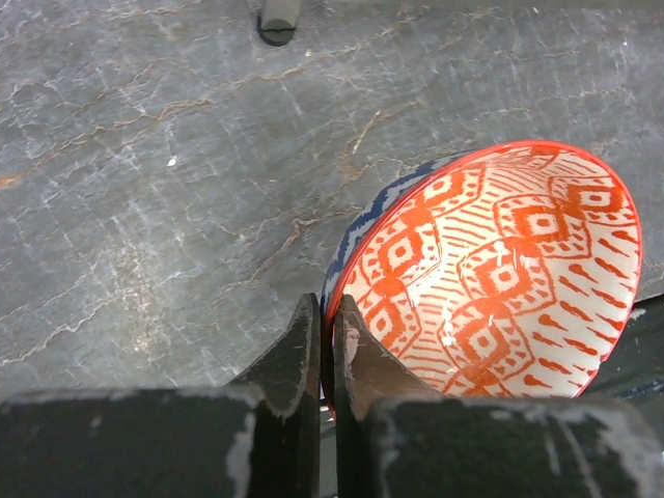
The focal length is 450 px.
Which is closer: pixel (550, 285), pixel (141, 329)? The nearer one is pixel (550, 285).
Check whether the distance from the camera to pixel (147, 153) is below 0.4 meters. yes
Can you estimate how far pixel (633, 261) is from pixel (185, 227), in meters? approx 0.218 meters
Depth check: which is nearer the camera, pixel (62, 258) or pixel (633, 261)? Looks like pixel (633, 261).
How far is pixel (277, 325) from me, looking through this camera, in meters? The depth is 0.274 meters.
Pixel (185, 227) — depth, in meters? Estimated at 0.260 meters.
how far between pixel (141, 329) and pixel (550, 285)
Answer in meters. About 0.213 meters apart.
